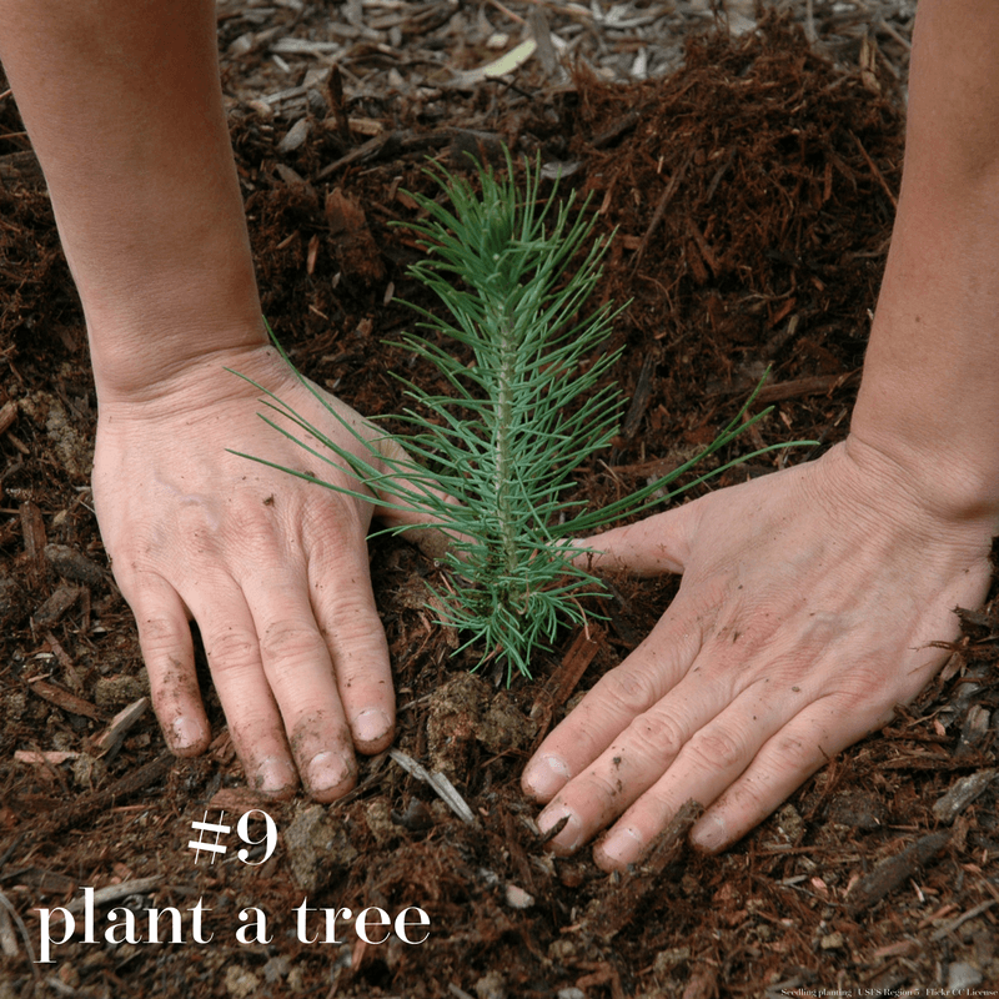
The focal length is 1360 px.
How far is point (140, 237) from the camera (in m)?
0.582
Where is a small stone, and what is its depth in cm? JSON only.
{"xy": [317, 848], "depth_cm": 50.6}
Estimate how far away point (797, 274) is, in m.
0.703
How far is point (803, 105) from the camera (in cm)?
70.7
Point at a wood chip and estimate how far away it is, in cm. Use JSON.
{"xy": [895, 871], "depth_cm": 50.7}
